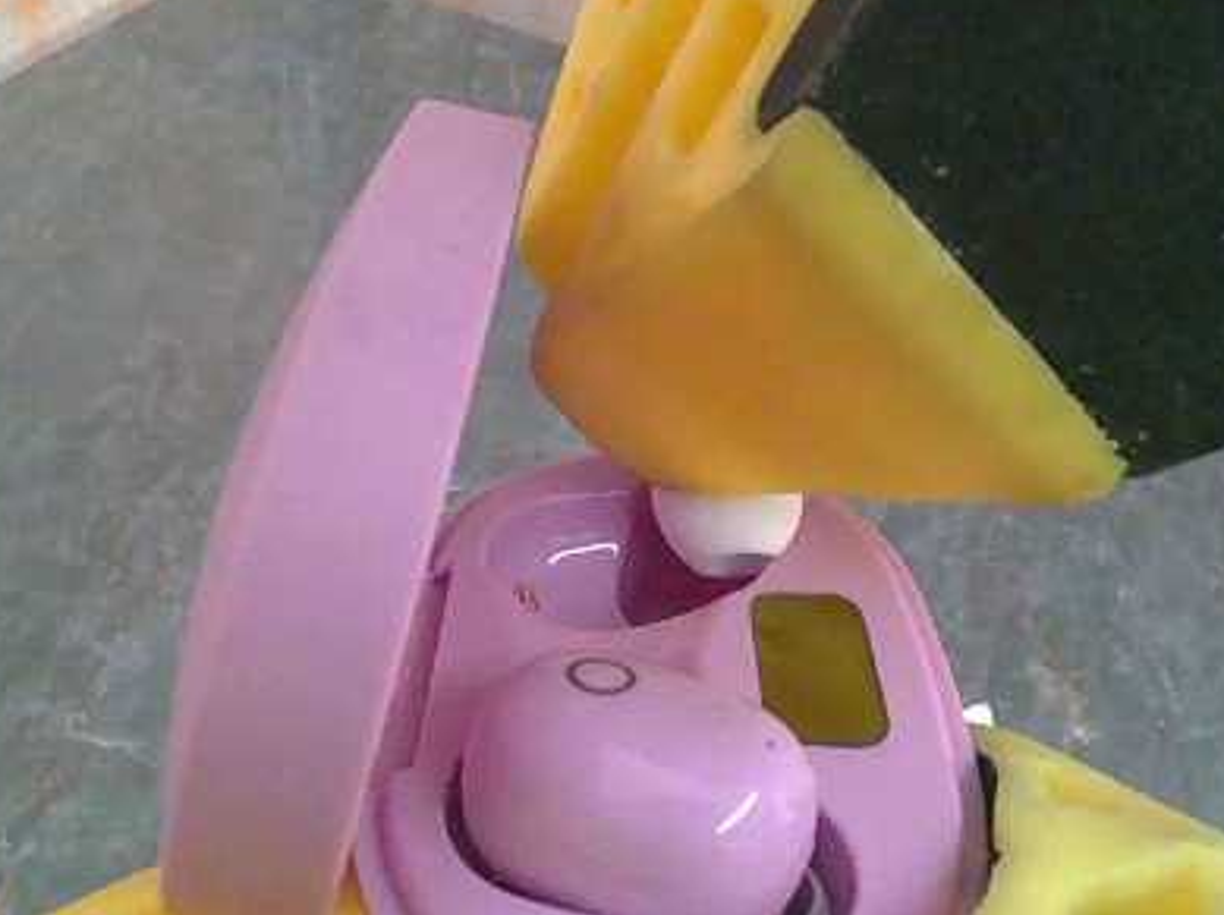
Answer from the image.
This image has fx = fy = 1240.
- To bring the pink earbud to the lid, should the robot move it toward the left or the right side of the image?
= left
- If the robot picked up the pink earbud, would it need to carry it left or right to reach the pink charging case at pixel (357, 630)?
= left
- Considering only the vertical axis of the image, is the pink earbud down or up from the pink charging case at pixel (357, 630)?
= down
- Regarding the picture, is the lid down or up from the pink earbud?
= up
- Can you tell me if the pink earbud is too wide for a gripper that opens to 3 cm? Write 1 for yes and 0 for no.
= 0
